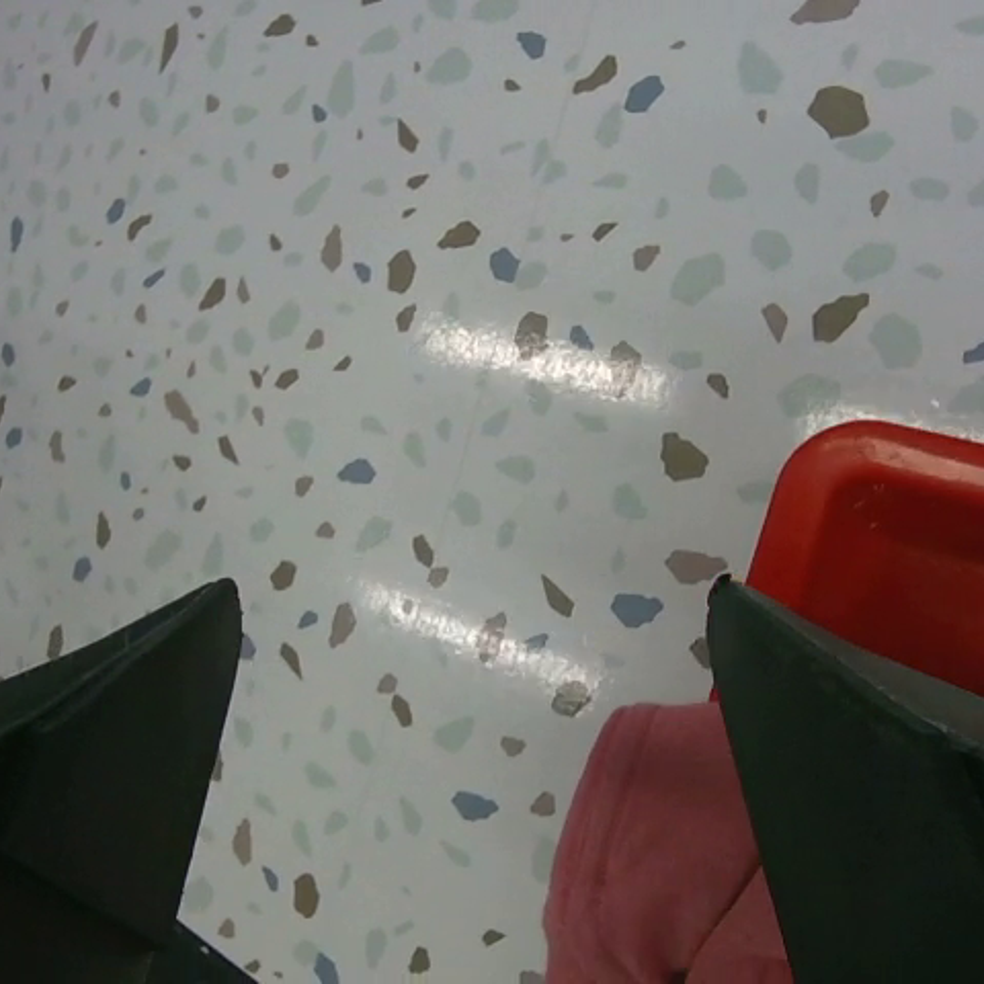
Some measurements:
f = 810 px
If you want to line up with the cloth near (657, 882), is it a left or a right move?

right

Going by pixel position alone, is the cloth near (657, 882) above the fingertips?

no

